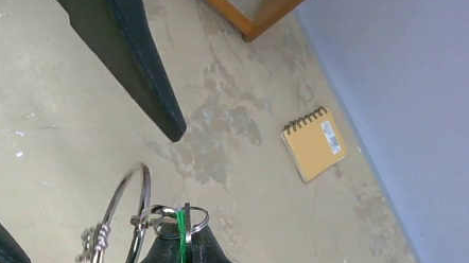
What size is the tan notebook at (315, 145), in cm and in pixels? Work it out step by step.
Physical span ≈ 8.2 cm
Opposite edges: (302, 118), (327, 167)
Span in the image = √((327 − 302)² + (167 − 118)²) = 55 px
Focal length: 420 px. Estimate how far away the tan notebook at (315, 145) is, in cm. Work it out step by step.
Distance from the camera = focal length × physical span / span in the image = 420 × 8.2 / 55 = 62.6 cm
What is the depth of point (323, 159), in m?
0.61
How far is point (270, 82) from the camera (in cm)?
60.4
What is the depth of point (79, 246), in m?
0.43
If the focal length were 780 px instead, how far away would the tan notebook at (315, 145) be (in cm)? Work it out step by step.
Distance from the camera = focal length × physical span / span in the image = 780 × 8.2 / 55 = 116.3 cm
